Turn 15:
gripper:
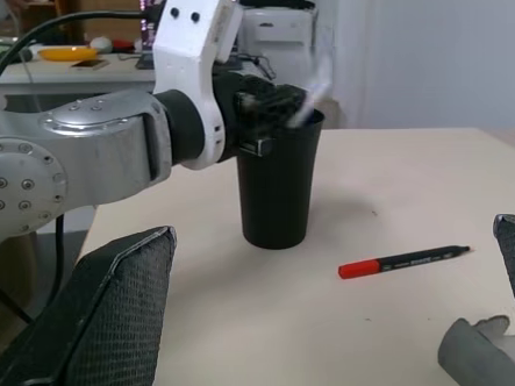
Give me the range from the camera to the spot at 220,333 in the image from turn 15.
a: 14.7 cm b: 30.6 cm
b
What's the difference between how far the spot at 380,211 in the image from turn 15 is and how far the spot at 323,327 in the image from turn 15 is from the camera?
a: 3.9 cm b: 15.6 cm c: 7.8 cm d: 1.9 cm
b
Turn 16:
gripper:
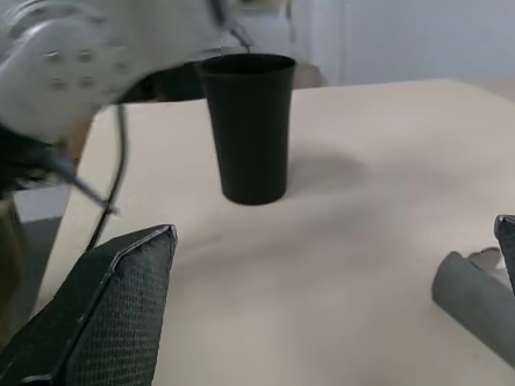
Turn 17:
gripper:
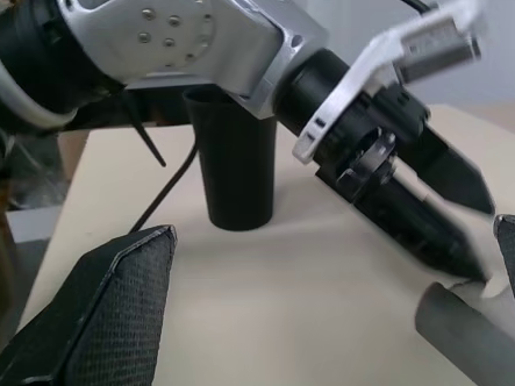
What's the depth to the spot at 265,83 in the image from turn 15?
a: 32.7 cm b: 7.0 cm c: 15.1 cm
a
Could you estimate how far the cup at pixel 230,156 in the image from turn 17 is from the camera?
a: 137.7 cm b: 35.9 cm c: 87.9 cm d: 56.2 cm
b
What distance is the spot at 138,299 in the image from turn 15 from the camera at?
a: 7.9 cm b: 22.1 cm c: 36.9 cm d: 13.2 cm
a
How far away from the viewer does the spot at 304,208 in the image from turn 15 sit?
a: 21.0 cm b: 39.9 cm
b
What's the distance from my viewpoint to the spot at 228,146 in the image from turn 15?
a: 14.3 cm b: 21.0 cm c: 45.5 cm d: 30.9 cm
d
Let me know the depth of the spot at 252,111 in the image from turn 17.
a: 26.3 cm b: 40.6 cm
a
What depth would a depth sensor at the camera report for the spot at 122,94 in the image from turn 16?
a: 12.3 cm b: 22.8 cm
b
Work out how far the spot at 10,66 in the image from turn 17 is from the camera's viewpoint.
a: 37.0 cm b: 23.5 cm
b
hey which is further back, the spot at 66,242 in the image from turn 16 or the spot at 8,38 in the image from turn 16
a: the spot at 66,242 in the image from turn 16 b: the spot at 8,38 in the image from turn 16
a
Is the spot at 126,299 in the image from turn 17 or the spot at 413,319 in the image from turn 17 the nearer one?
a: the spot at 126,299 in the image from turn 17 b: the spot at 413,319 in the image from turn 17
a
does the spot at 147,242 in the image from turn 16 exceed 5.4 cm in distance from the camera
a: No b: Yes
b
